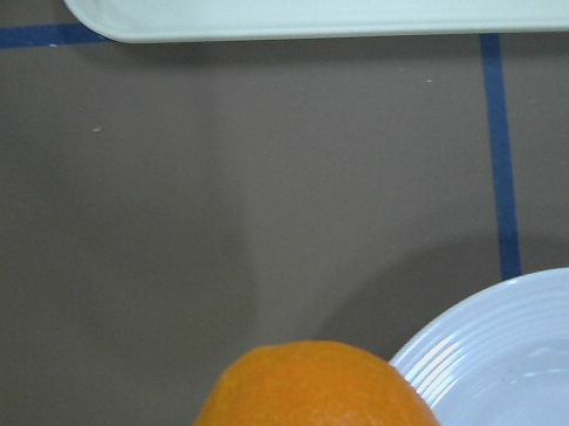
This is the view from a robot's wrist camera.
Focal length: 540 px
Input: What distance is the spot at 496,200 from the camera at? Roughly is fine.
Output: About 26 centimeters.
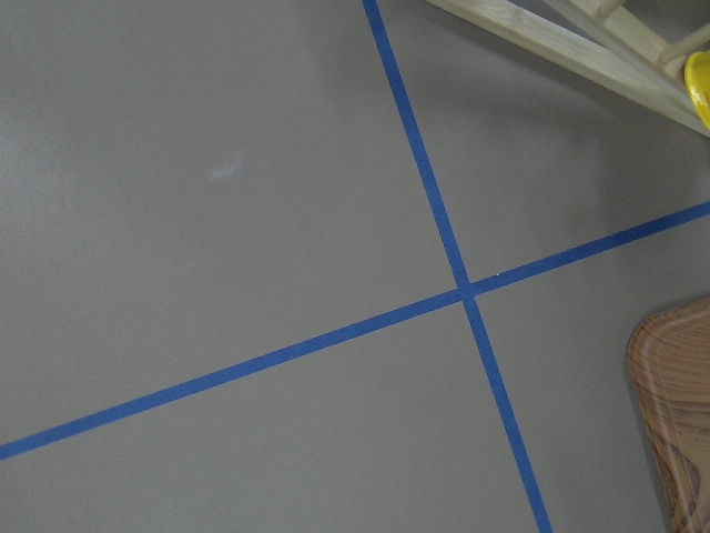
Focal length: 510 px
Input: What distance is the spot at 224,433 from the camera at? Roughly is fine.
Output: About 38 centimeters.
